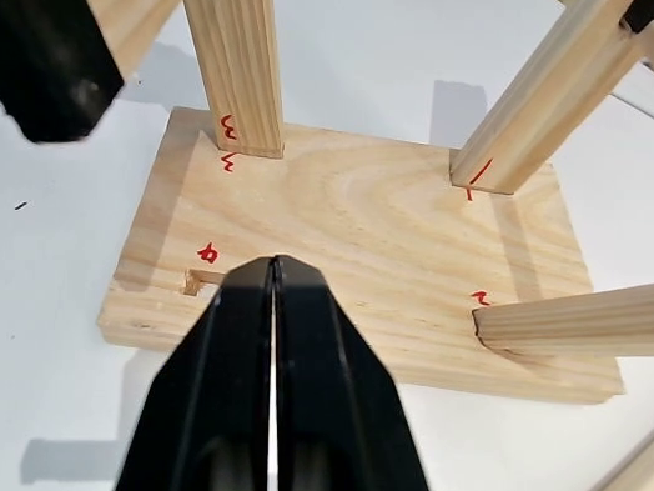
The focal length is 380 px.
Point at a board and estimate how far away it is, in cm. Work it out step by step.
Pixel: (375, 233)
Edges: (132, 223), (592, 289)
Apparent size = sqrt((592 - 132)^2 + (289 - 223)^2) = 465 px
Physical size ≈ 23.1 cm
Depth = focal length * physical size / apparent size = 380 * 23.1 / 465 = 18.9 cm
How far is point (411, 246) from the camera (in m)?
0.19
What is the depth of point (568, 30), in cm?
14.8
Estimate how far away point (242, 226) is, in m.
0.19
